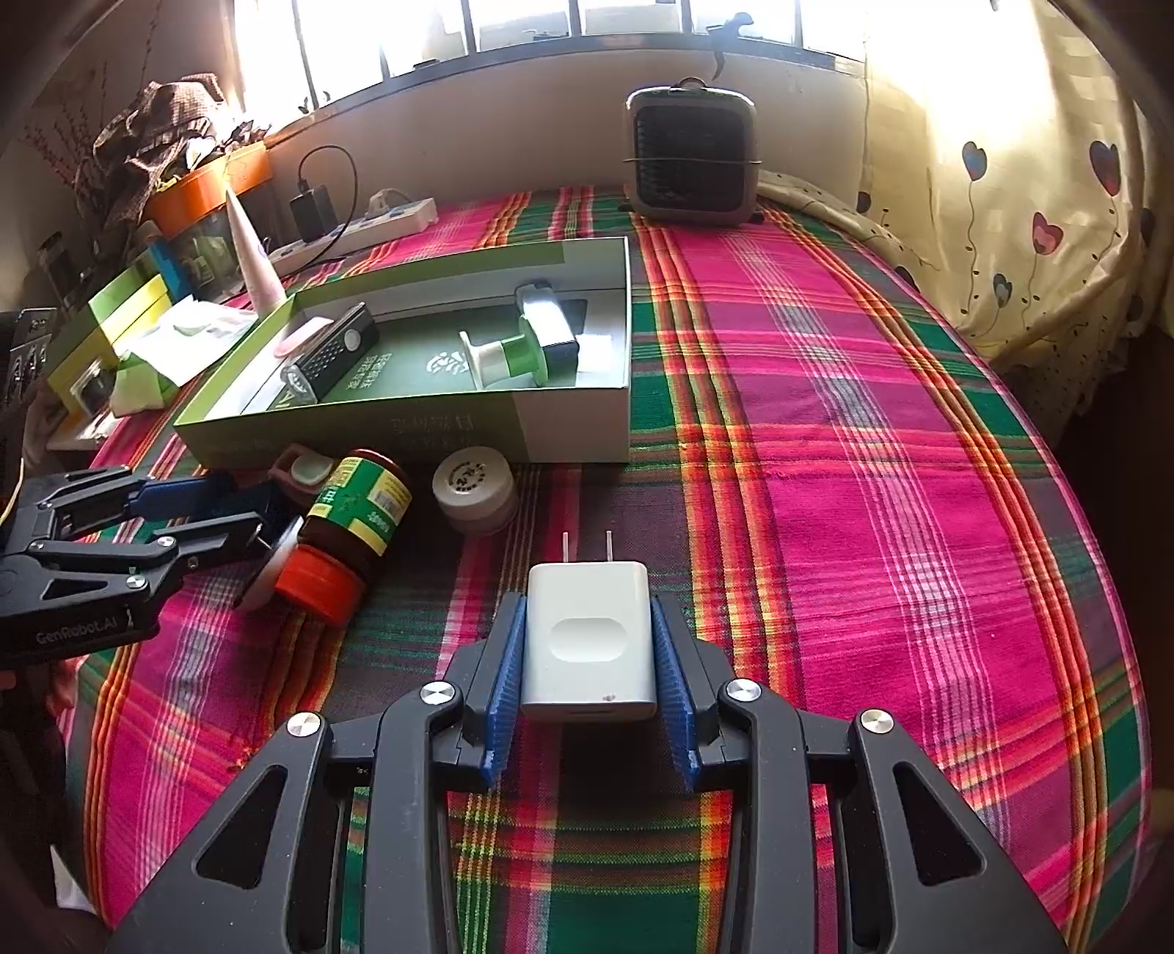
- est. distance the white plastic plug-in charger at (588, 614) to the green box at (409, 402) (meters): 0.097
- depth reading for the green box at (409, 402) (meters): 0.149
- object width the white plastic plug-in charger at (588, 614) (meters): 0.031
